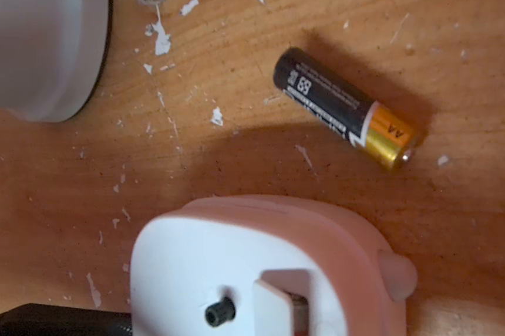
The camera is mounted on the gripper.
Which way would a fan aimed from the alarm at the black-and-gold battery at (x=344, y=108) push the air, left or right as seen by the camera?
[A] left
[B] right
B
If objects are stored in an array ordered by image column, with index 0 at the left, which gets index 0: the black-and-gold battery at (x=344, y=108) or the alarm?
[A] the black-and-gold battery
[B] the alarm
B
If the image is revealed gradually from the bottom up, which of the black-and-gold battery at (x=344, y=108) or the alarm appears first?
[A] the black-and-gold battery
[B] the alarm
B
